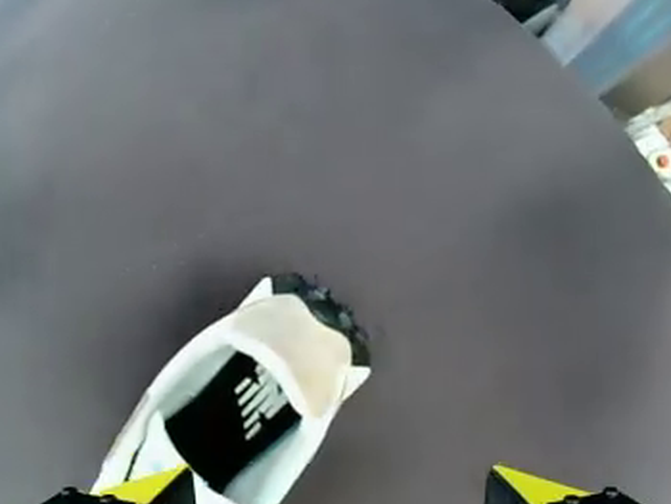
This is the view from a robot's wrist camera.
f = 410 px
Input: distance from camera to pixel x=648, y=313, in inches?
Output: ~10.4 in
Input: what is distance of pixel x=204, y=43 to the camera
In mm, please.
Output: ~302 mm
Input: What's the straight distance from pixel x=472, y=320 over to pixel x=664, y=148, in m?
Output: ~0.793 m
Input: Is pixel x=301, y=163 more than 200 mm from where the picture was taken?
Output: Yes
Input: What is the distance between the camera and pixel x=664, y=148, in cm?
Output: ~65.8 cm
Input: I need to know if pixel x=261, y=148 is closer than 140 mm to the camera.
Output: No
